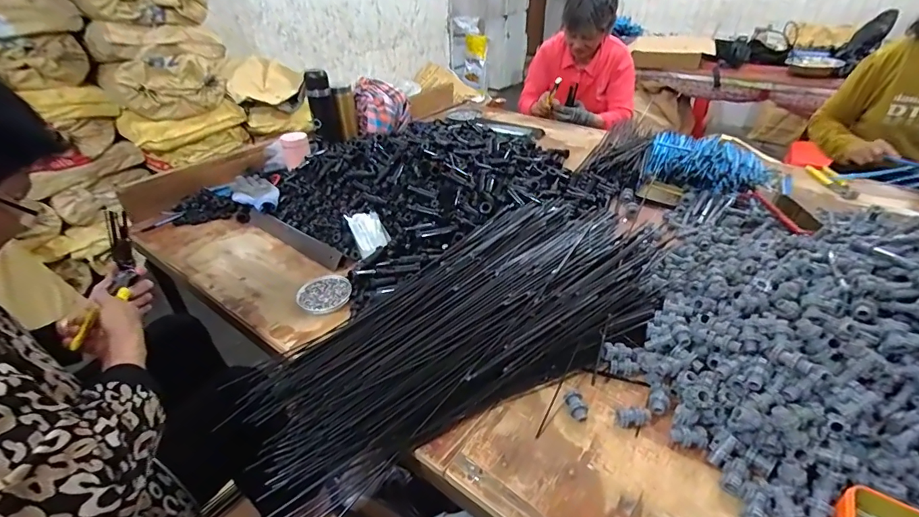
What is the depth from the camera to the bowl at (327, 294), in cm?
74.1
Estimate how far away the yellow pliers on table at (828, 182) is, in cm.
103.6
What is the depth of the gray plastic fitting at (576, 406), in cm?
53.7
